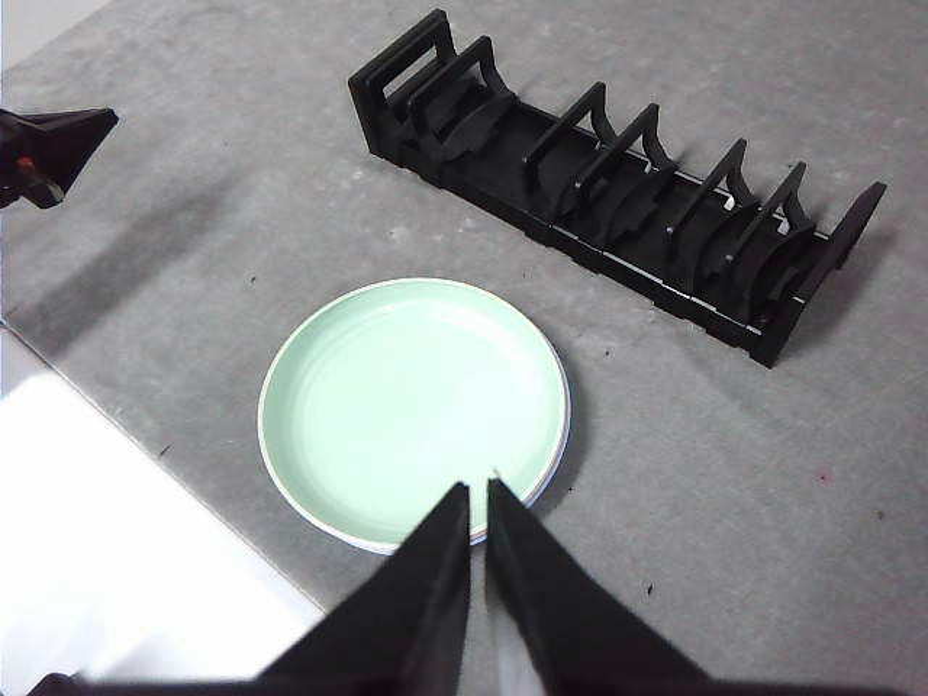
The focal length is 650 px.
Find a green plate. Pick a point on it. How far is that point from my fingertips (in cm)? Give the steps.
Where the fingertips would meet: at (480, 503), depth ≈ 12.3 cm
Green plate: at (416, 384), depth ≈ 47.2 cm
Forward = object depth - fingertip depth = 47.2 - 12.3 = 34.9 cm
Right of the fingertips ≈ -4.3 cm
Down from the fingertips ≈ -0.1 cm
Total distance = √(forward² + right² + down²) = √(34.9² + (-4.3)² + (-0.1)²) = 35.2 cm
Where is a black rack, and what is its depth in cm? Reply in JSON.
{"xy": [735, 264], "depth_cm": 42.7}
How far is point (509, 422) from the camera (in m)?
0.45
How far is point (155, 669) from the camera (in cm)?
39.9
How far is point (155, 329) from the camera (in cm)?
53.8
